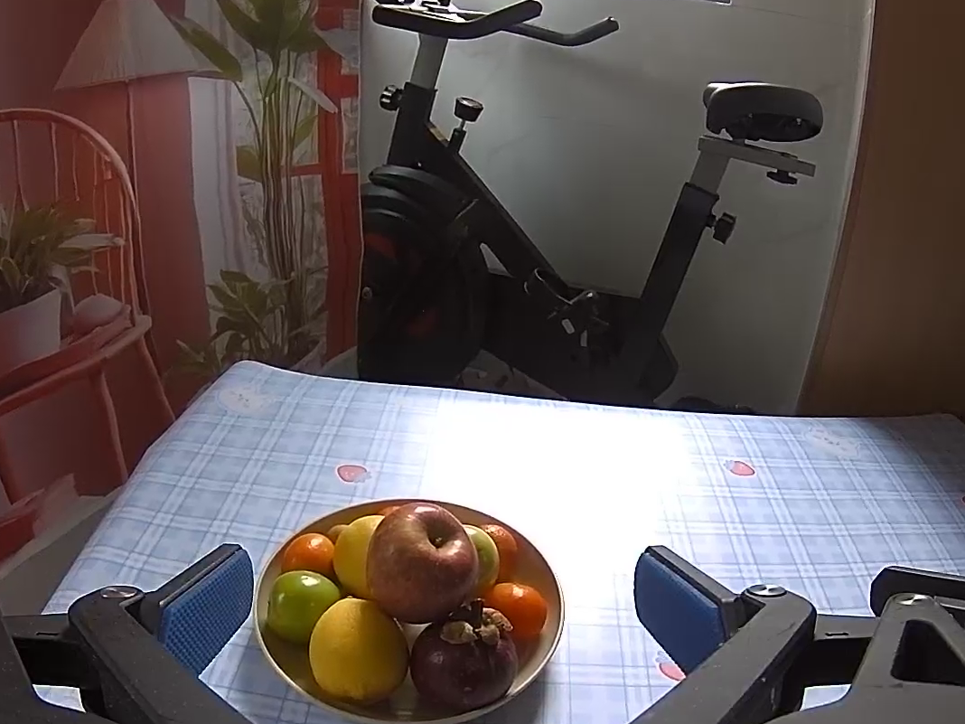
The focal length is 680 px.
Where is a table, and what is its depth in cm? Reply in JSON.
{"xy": [817, 487], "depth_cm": 55.0}
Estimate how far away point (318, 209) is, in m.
1.182
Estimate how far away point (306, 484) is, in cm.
54.5
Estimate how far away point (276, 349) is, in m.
1.193
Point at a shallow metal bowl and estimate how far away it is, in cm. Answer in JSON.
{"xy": [550, 623], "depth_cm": 39.4}
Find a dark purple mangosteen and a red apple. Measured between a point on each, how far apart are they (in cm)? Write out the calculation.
Dark purple mangosteen: at (464, 663), depth ~ 33.3 cm
Red apple: at (424, 559), depth ~ 34.4 cm
Gap in the image plane ~ 5.8 cm
Depth gap = 34.4 - 33.3 = 1.1 cm
Straight-line distance = sqrt(gap in the image plane**2 + depth gap**2) = sqrt(5.8**2 + 1.1**2) = 5.9 cm
